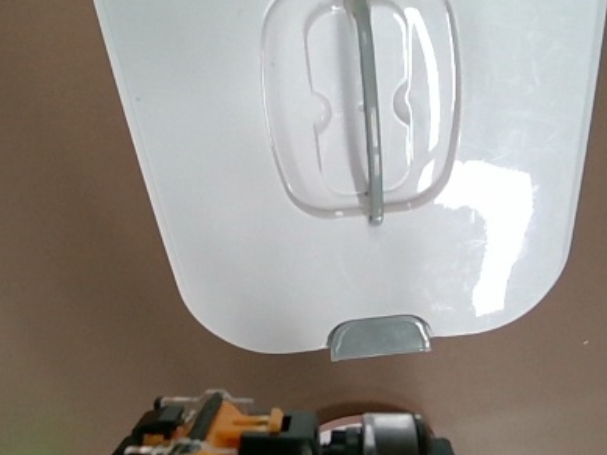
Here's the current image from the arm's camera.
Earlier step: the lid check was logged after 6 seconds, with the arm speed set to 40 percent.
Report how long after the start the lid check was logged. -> 6 seconds
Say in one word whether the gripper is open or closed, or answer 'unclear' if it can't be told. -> Unclear
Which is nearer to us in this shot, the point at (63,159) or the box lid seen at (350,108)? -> the box lid seen at (350,108)
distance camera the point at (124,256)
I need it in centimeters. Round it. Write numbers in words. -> fifty-three centimetres
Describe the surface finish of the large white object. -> It is smooth and glossy, with a bright reflection on it.
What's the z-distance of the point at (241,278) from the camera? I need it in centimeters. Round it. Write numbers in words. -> thirty-six centimetres
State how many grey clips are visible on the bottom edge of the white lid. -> There is one grey clip on that edge.
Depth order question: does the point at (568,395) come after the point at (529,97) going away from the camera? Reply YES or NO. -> YES
